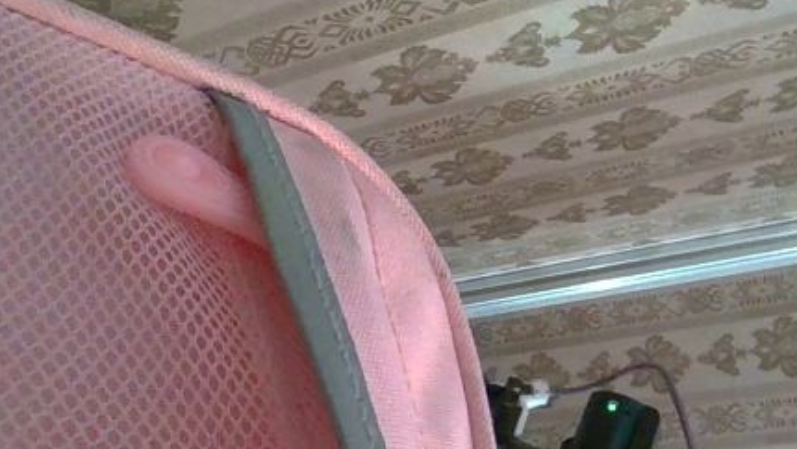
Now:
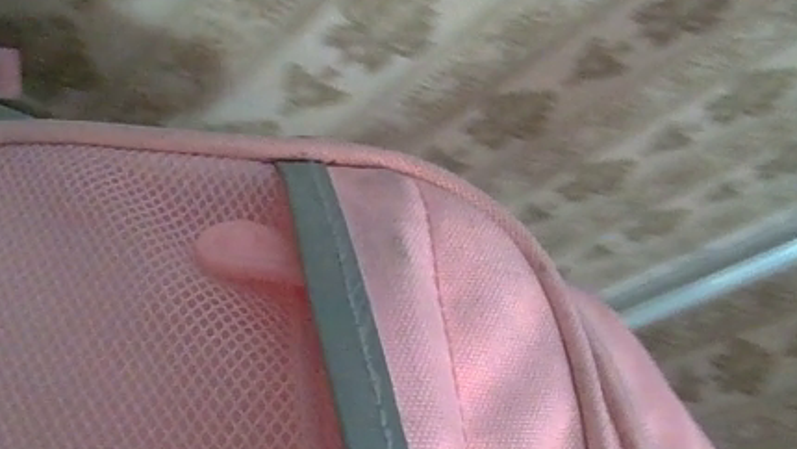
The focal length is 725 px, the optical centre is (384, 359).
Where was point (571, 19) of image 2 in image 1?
out of view
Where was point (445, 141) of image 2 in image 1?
[349, 81]
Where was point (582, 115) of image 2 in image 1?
[486, 98]
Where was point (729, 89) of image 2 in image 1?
[616, 117]
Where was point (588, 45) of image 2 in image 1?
[521, 27]
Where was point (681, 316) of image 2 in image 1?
[497, 321]
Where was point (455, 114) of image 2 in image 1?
[370, 53]
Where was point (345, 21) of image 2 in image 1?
out of view
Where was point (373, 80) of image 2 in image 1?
out of view
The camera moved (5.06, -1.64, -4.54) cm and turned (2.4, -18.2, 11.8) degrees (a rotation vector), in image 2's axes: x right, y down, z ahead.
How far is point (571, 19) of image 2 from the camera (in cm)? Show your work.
In image 1: out of view, so can't triangulate
Estimated depth ≈ 44.2 cm
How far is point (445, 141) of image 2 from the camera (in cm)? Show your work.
In image 1: (349, 81)
Lens distortion: small
Corrected for the turn = (349, 81) rotated by (-2.4, 18.2, -11.8) degrees = (526, 98)
Parallax in x = 526 - 445 = 81 px
Pixels from centre = 526 - 384 = 142 px
Depth = (focal length * move right - pixels from centre * move ahead) / parallax = (725 * 5.06 - 142 * (-4.54)) / 81 = (3668.5 - (-644.68)) / 81 = 4313.18 / 81 = 53.2 cm
